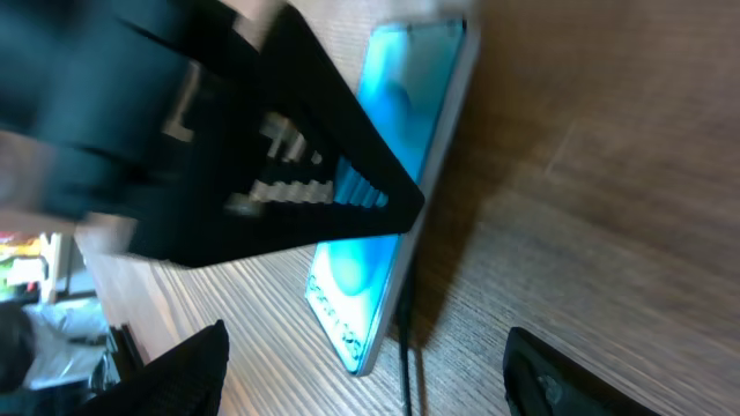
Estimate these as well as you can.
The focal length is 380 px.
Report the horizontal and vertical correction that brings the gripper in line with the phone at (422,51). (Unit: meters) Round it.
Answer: 0.02 right; 0.07 up
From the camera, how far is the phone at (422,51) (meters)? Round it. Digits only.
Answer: 0.14
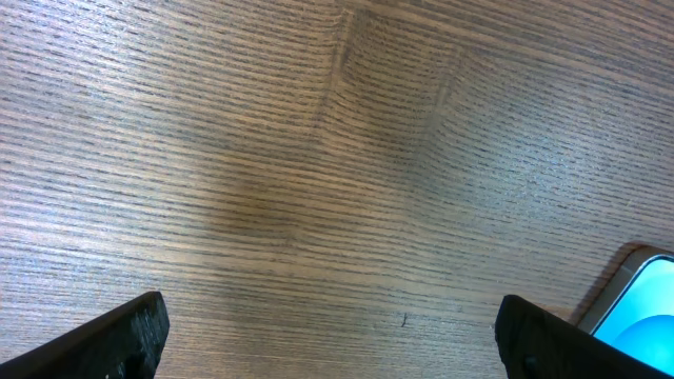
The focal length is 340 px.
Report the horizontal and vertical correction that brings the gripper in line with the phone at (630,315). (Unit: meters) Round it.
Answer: 0.13 right; 0.05 down
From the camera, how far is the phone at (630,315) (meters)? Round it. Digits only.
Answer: 0.15
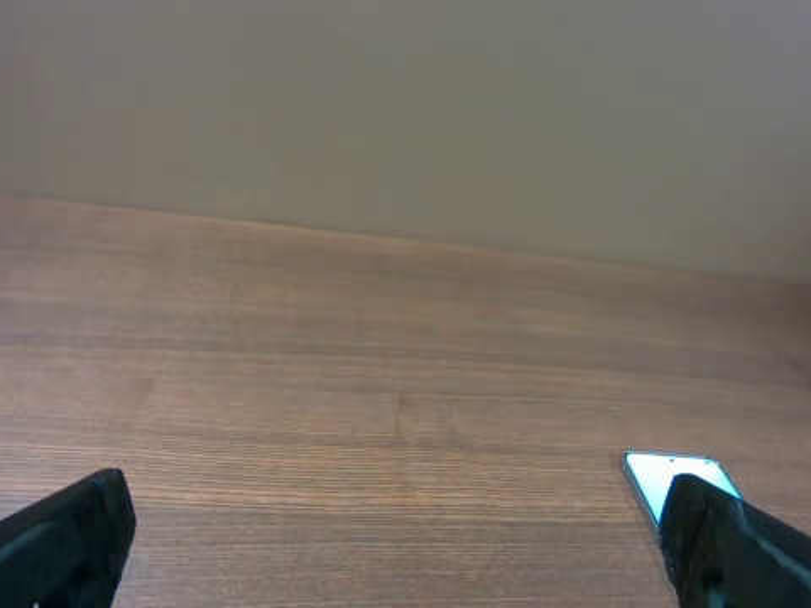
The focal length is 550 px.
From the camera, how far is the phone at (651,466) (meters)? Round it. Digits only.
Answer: 0.36
